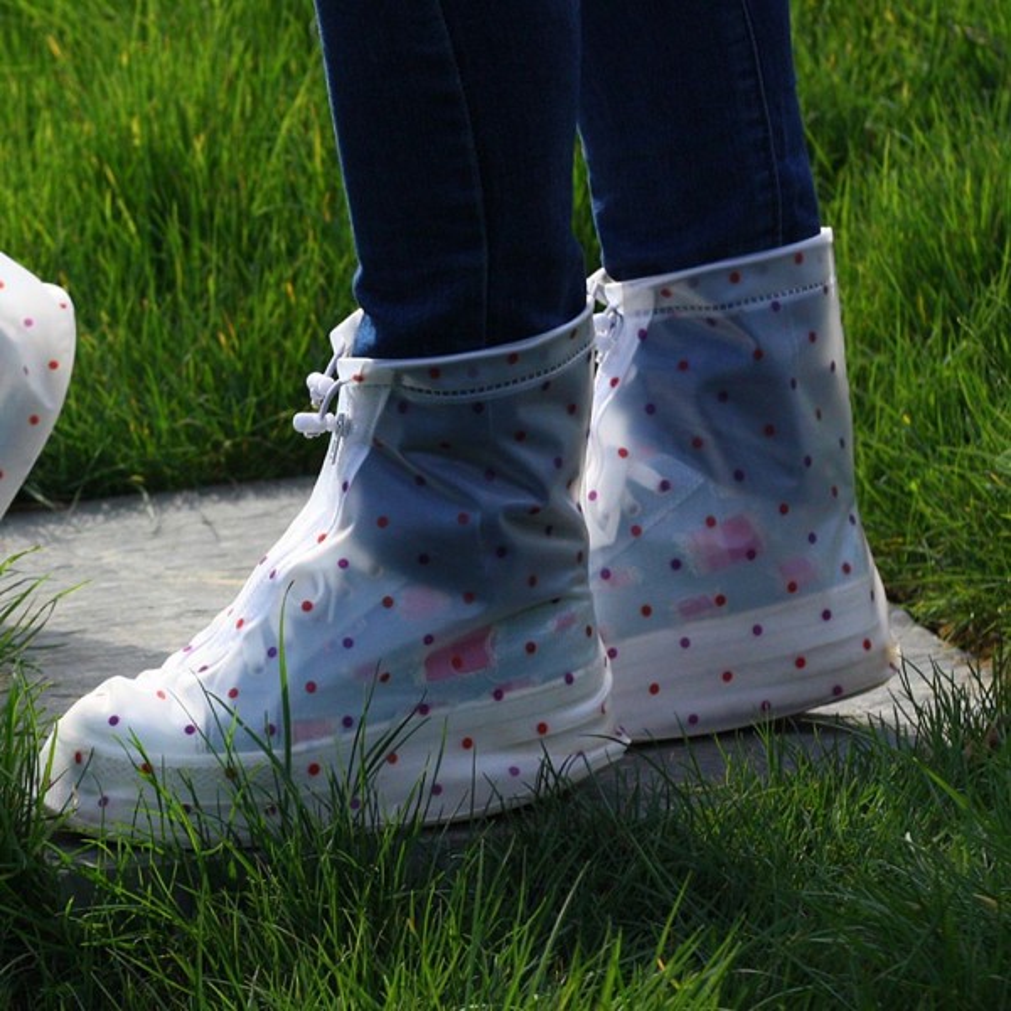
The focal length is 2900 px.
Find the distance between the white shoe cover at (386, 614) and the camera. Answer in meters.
Close to 1.382m.
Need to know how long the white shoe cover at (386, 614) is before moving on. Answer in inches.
Somewhere around 12.0in.
